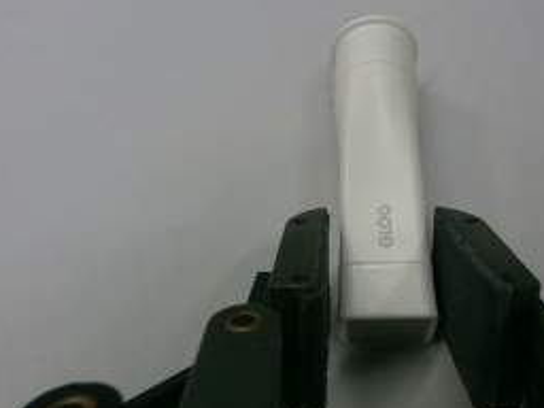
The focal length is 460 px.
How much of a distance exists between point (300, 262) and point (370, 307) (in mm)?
15

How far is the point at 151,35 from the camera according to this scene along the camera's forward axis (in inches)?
7.64

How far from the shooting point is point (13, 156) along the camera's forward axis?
0.164 metres

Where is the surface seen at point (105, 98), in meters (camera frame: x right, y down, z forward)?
(-0.058, -0.037, 0.175)

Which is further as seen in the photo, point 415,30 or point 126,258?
point 415,30

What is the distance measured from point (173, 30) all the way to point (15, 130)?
6.8 centimetres

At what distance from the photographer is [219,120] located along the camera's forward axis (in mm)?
158

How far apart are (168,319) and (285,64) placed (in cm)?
9.9

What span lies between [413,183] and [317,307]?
35mm

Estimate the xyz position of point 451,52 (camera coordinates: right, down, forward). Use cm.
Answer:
(6.5, -5.5, 16.0)

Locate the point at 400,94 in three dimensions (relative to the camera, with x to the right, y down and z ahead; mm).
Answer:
(29, -25, 102)

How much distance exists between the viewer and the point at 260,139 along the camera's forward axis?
150mm

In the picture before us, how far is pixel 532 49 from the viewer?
0.153 m

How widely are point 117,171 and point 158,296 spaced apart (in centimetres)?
4.8

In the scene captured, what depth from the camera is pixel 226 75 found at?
17.2cm

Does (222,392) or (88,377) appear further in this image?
(88,377)

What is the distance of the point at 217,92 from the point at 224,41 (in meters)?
0.029

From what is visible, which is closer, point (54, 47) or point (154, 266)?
point (154, 266)

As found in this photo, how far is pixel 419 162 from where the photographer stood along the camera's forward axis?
0.094 m

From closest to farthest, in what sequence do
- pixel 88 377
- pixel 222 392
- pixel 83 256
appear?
pixel 222 392 → pixel 88 377 → pixel 83 256

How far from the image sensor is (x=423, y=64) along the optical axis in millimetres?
158

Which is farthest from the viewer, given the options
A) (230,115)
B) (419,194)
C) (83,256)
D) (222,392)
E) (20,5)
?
(20,5)

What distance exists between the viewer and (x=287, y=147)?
146mm
